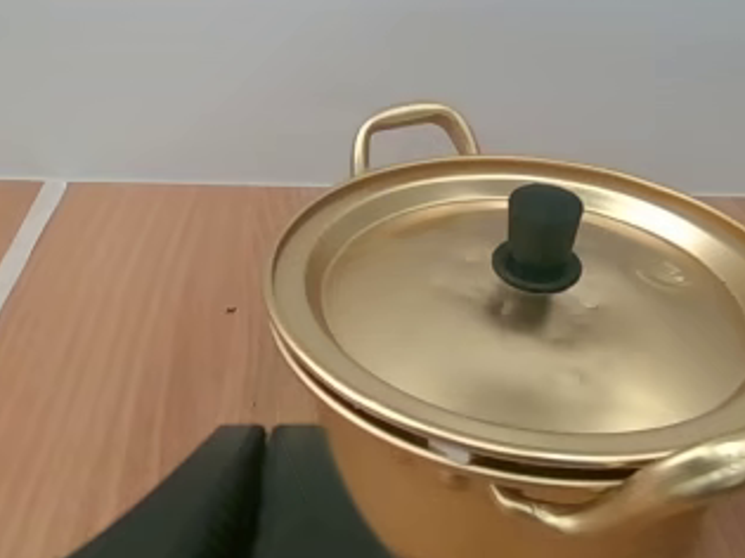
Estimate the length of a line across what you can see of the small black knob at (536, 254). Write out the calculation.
True size ≈ 3.3 cm
Opposite edges: (535, 292), (539, 185)
Apparent size = √((539 - 535)² + (292 - 185)²) = 107 px
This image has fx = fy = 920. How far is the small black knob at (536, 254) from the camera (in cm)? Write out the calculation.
Depth = focal length × true size / apparent size = 920 × 3.3 / 107 = 28.4 cm
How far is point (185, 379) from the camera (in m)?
0.358
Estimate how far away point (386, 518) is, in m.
0.269
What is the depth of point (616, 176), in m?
0.350
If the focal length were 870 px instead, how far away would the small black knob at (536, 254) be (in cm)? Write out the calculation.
Depth = focal length × true size / apparent size = 870 × 3.3 / 107 = 26.8 cm
